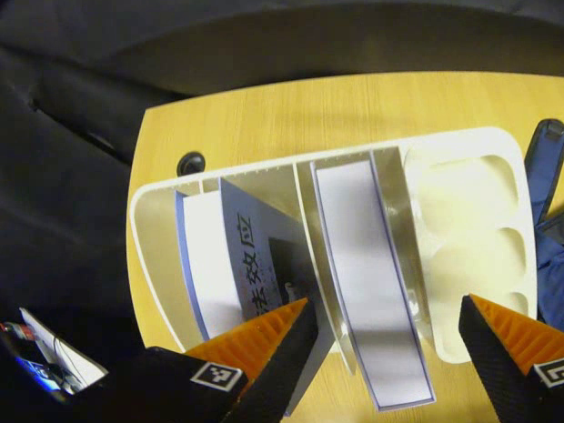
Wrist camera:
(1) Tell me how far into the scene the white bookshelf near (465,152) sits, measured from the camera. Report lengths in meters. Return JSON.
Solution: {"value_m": 0.170}
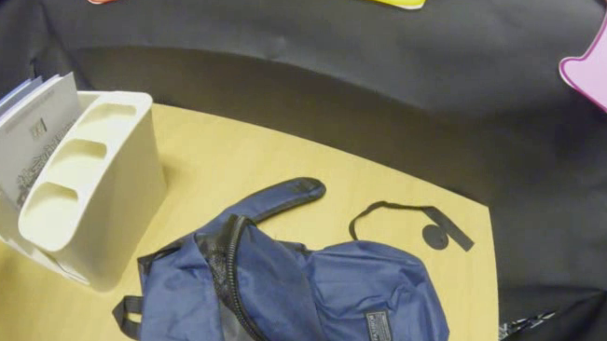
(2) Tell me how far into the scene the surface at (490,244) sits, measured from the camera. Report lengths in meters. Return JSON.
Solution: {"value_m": 0.511}
